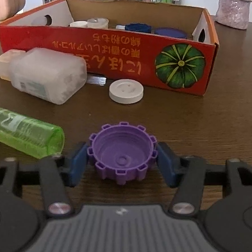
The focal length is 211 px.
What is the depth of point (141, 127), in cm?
15.6
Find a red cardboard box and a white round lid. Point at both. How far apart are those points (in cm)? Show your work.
Red cardboard box: at (110, 54), depth: about 25.8 cm
White round lid: at (126, 92), depth: about 24.5 cm
Offset in the image plane: about 5.1 cm
Depth offset = 25.8 - 24.5 = 1.3 cm
Distance = sqrt(offset in the image plane^2 + depth offset^2) = sqrt(5.1^2 + 1.3^2) = 5.3 cm
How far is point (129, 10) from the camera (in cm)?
43.7
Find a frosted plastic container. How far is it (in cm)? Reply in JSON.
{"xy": [49, 75], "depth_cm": 22.2}
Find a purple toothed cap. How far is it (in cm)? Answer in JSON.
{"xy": [121, 153], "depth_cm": 15.0}
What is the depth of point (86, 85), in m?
0.27
